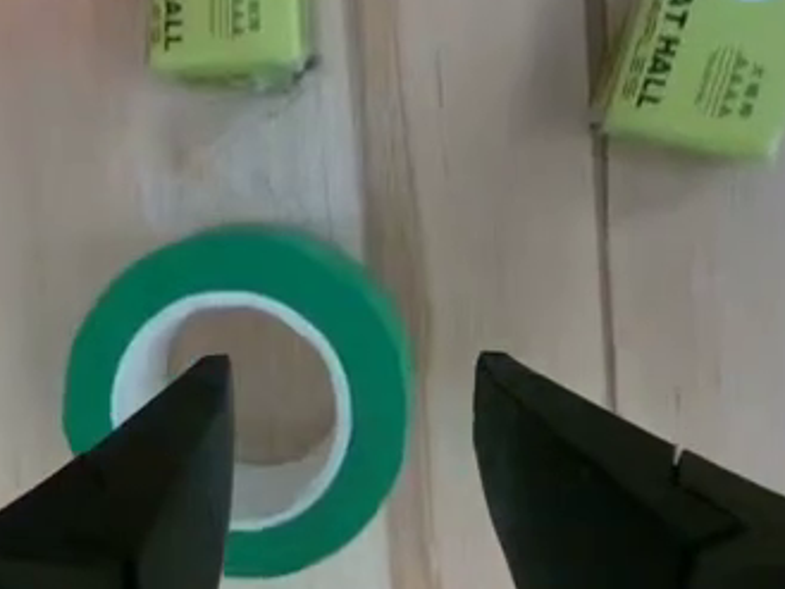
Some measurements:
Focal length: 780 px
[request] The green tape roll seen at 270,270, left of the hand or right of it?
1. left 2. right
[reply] 1
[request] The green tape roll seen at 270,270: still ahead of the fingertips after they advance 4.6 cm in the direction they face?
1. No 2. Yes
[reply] 1
